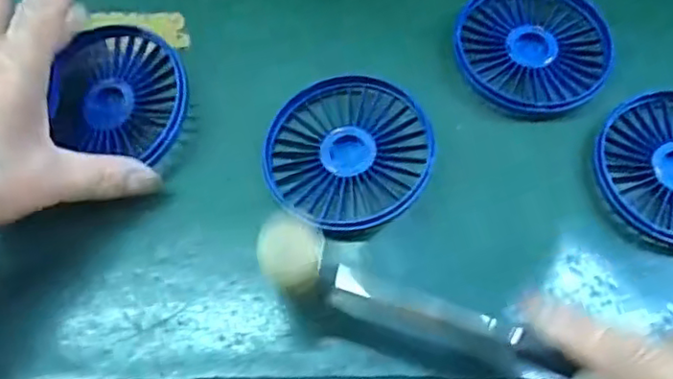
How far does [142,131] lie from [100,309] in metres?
0.094

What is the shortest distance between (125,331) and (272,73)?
16.1 centimetres

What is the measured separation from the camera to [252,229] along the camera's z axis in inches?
12.49

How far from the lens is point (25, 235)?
335mm

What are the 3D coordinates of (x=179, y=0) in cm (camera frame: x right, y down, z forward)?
(-9.4, -11.4, 37.9)

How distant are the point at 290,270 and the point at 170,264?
61mm

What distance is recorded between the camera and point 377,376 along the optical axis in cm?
29.5

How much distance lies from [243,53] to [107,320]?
0.166m

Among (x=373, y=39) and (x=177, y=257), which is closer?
(x=177, y=257)

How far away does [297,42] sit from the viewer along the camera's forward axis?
36.8cm

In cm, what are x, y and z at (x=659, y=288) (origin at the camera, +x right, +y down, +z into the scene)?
(16.0, 4.9, 30.4)

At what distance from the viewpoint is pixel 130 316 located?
0.988ft

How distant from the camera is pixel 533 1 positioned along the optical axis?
36.3 centimetres

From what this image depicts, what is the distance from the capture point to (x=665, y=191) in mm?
319

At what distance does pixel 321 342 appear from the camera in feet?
0.981

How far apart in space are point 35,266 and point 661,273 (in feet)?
1.067

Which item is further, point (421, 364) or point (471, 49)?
point (471, 49)

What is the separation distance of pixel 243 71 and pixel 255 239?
10.4 centimetres

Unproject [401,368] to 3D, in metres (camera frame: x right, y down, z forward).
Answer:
(0.031, 0.086, 0.296)

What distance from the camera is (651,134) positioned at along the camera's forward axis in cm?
33.3
